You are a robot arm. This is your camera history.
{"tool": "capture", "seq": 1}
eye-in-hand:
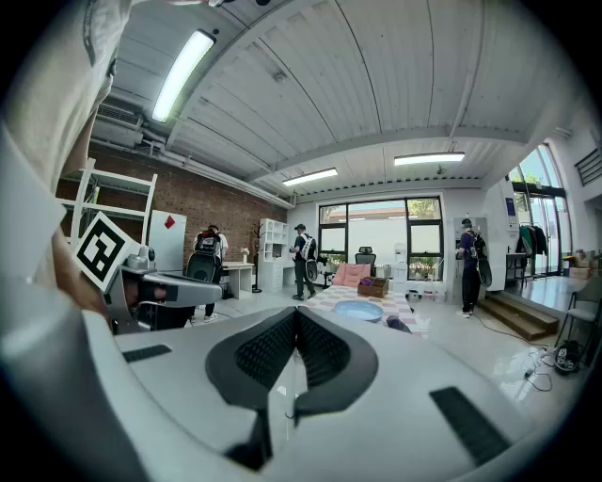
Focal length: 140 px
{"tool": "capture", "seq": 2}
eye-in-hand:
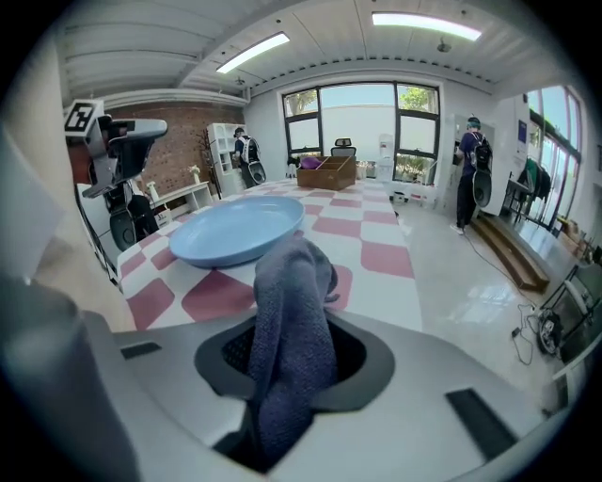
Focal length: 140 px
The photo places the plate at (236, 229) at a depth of 0.3 meters.
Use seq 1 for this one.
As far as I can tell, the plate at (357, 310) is 0.7 meters from the camera.
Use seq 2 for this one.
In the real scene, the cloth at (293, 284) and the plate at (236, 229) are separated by 0.2 meters, point to point.
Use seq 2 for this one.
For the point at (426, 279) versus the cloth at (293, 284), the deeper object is the point at (426, 279).
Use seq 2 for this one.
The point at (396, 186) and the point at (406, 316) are 3.3 meters apart.
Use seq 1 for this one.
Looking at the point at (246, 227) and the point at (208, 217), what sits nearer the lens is the point at (208, 217).
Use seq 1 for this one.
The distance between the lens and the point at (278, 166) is 2.8 meters.
